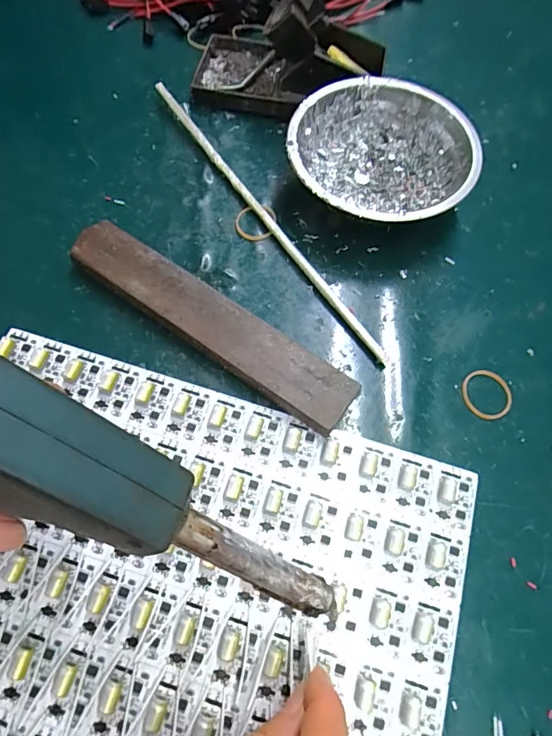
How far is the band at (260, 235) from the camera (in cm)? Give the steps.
Edges: (234, 219), (274, 219)
True span ≈ 2.8 cm
Span in pixels = 274 - 234 = 40 px
Focal length ≈ 460 px
Depth = focal length · true span / span in pixels = 460 · 2.8 / 40 = 32.2 cm
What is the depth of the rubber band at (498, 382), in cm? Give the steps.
Edges: (461, 395), (512, 395)
True span ≈ 3.1 cm
Span in pixels = 512 - 461 = 51 px
Depth = focal length · true span / span in pixels = 460 · 3.1 / 51 = 28.0 cm
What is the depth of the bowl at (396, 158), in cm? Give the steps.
Edges: (286, 148), (482, 148)
True span ≈ 13.5 cm
Span in pixels = 482 - 286 = 196 px
Depth = focal length · true span / span in pixels = 460 · 13.5 / 196 = 31.7 cm
